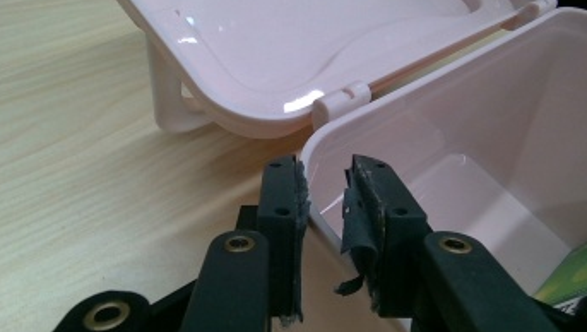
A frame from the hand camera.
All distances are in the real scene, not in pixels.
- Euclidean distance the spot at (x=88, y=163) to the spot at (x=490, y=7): 0.27 m
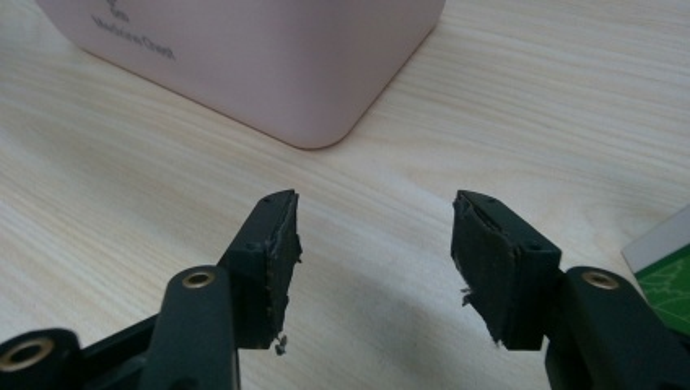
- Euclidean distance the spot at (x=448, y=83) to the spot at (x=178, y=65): 0.14 m
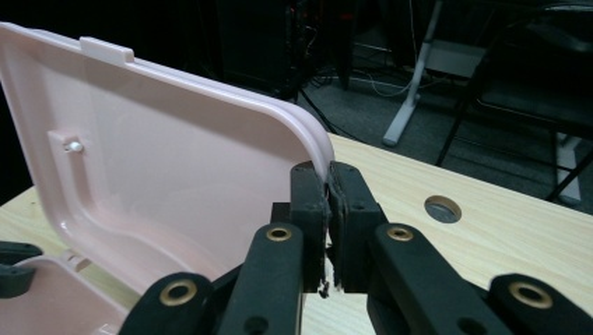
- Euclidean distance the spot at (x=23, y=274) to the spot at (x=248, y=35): 1.52 m
